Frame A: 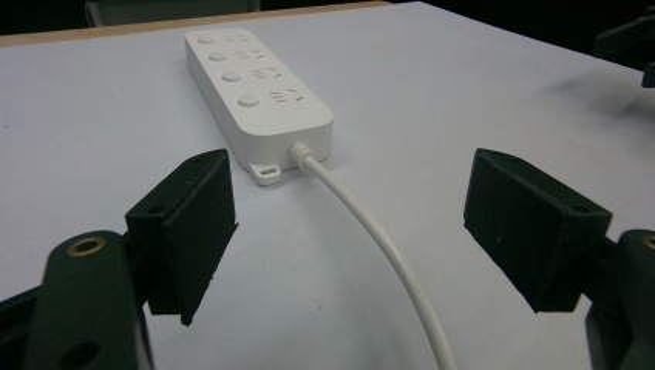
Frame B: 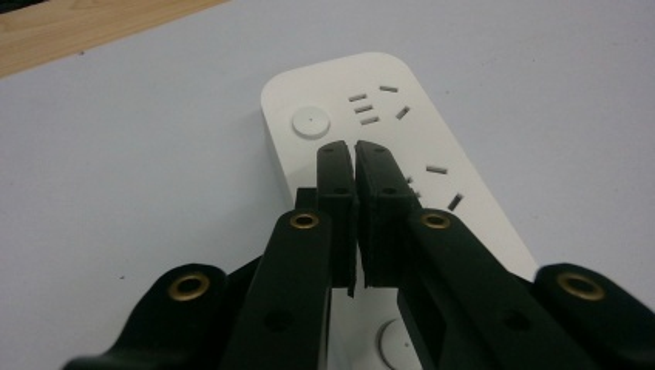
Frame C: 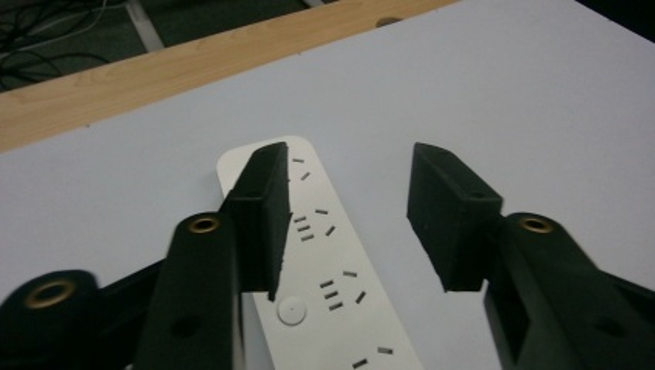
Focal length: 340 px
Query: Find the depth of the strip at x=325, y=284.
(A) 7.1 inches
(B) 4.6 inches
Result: A
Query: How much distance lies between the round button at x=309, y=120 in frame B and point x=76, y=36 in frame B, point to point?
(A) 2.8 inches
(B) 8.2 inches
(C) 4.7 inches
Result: B
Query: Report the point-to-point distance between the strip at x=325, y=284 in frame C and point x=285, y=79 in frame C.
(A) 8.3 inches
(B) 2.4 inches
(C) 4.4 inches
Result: A
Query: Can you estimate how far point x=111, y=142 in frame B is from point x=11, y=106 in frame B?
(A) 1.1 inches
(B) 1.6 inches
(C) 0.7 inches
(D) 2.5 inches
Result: D
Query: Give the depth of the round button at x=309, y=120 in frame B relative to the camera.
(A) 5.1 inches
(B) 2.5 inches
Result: A
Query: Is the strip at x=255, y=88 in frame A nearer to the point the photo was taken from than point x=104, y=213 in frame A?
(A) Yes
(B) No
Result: B
